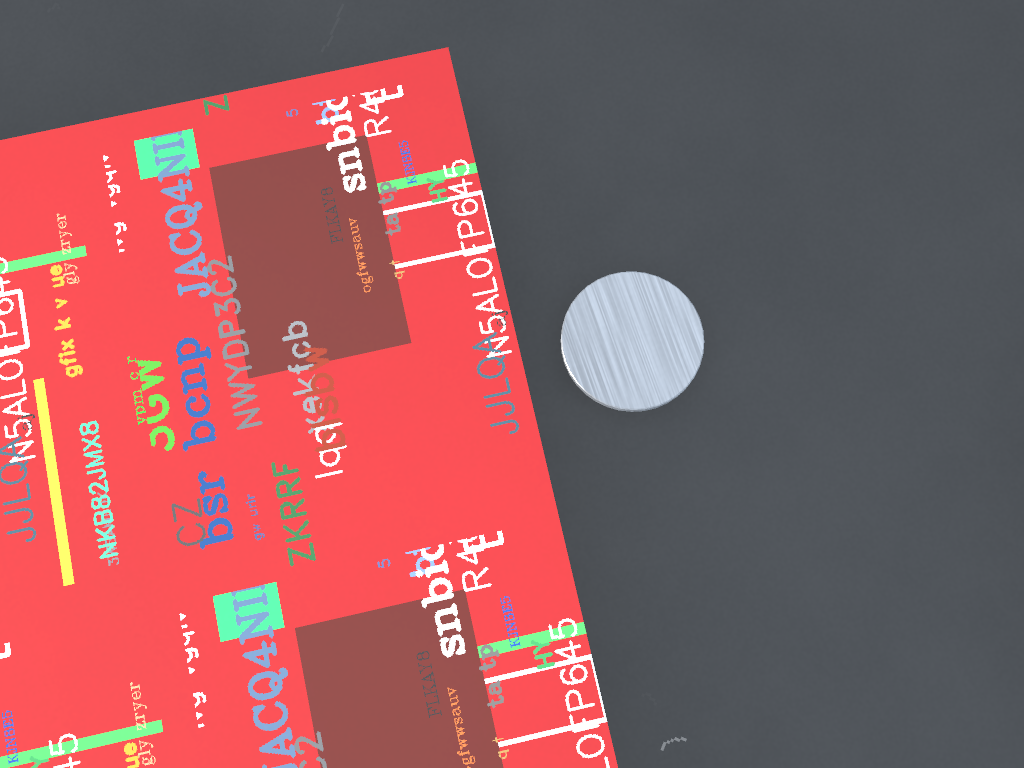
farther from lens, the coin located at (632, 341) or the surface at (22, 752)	The coin located at (632, 341).
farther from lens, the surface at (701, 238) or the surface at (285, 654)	The surface at (701, 238).
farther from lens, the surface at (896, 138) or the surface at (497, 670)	The surface at (896, 138).
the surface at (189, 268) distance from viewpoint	8.5 inches.
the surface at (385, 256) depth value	8.5 inches.
